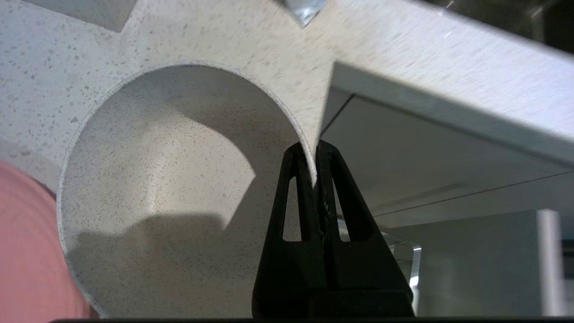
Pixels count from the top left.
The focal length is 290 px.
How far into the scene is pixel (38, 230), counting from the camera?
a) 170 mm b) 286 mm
a) 170 mm
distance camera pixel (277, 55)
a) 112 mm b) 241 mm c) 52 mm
b) 241 mm
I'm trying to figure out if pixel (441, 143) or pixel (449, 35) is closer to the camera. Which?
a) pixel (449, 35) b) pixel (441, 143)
a) pixel (449, 35)
